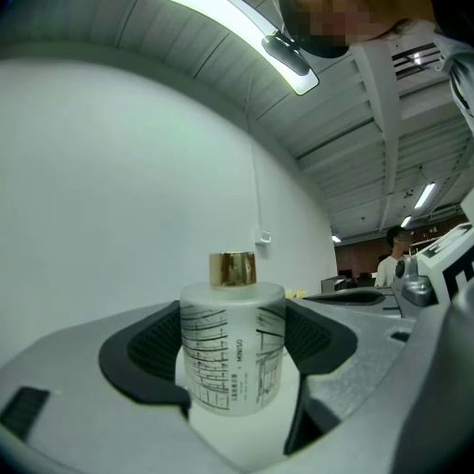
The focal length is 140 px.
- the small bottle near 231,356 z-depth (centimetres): 5.9
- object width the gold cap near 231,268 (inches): 1.1
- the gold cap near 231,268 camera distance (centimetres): 7.7
